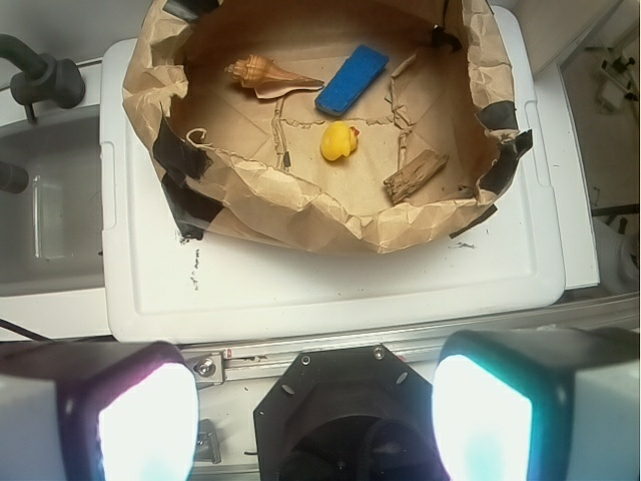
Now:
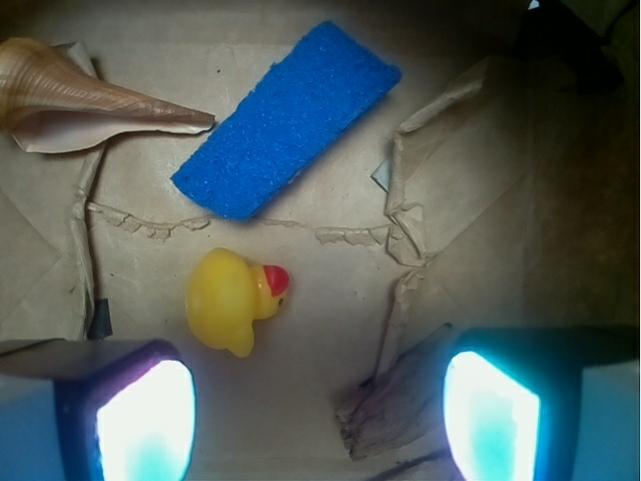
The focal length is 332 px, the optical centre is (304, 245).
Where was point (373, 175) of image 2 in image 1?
[385, 98]
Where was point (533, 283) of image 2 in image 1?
[457, 129]
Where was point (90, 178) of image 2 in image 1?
[280, 108]
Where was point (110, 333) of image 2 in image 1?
[290, 164]
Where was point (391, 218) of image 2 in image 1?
[394, 112]
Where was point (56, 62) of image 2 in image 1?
[273, 64]
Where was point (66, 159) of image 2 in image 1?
[269, 102]
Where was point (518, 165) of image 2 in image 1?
[442, 87]
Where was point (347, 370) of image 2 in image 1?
[385, 172]
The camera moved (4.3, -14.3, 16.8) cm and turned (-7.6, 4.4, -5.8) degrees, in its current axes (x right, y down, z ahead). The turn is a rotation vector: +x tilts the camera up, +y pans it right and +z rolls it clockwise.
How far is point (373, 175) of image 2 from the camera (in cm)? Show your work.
In image 1: (385, 98)
Lens distortion: small
With the camera's turn undone = (385, 98) rotated by (7.6, -4.4, 5.8) degrees = (380, 53)
Shift in y = 53 - 175 = -122 px
Pixels from centre = 53 - 245 = -192 px
Depth = (focal length × move down - pixels from centre × move ahead) / shift = (332 × (-14.3) - (-192) × 16.8) / (-122) = (-4747.6 - (-3225.6)) / (-122) = -1522 / (-122) = 12.5 cm
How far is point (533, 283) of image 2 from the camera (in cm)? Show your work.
In image 1: (457, 129)
Lens distortion: too large to triangulate
Depth by eye ≈ 11.6 cm
